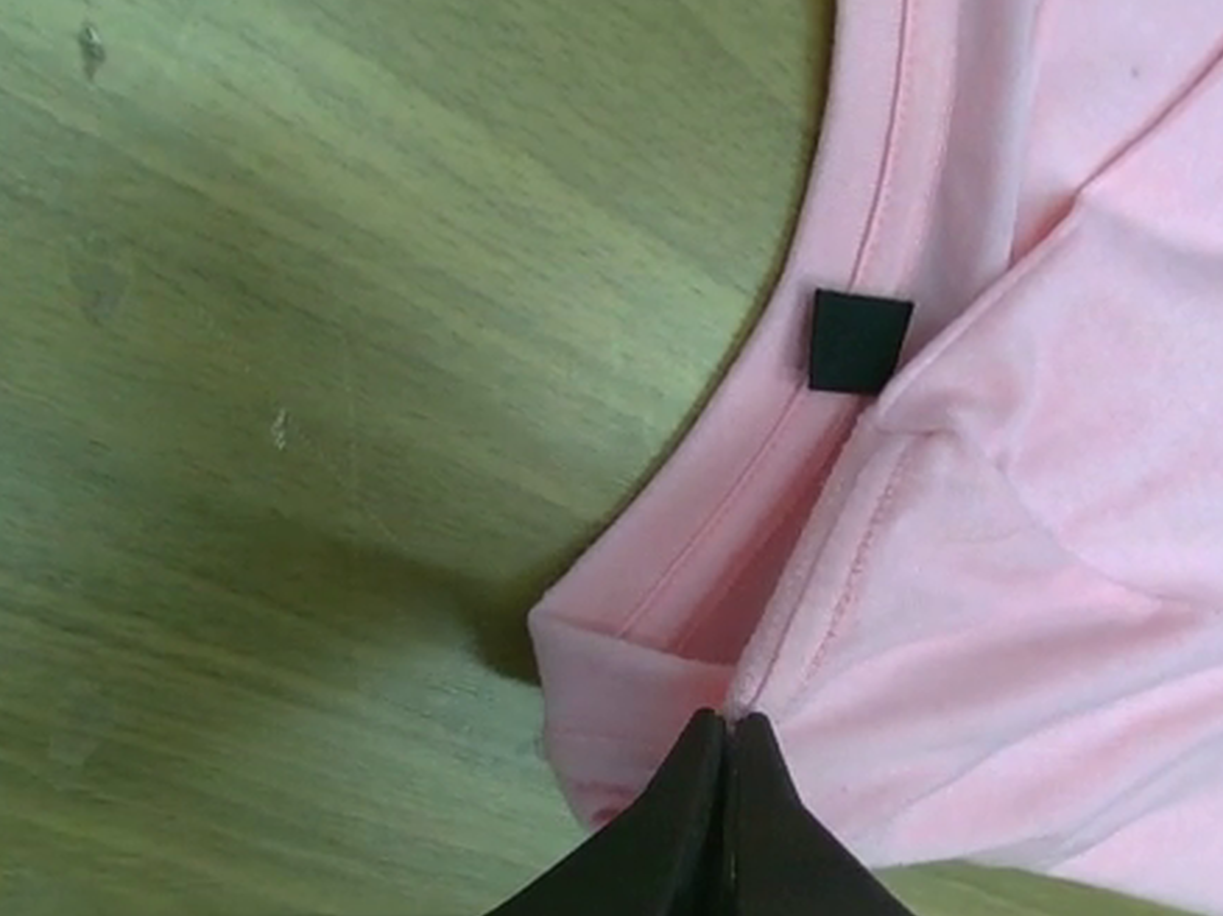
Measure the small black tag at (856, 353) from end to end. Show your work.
True size ≈ 1.5 cm
Edges: (852, 391), (864, 297)
Size in the image = sqrt((864 - 852)^2 + (391 - 297)^2) = 95 px
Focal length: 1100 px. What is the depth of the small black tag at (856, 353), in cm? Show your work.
Depth = focal length * true size / size in the image = 1100 * 1.5 / 95 = 17.4 cm
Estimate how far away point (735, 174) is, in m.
0.163
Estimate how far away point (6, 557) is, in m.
0.135
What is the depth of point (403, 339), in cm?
14.9
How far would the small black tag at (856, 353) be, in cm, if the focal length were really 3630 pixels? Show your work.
Depth = focal length * true size / size in the image = 3630 * 1.5 / 95 = 57.3 cm
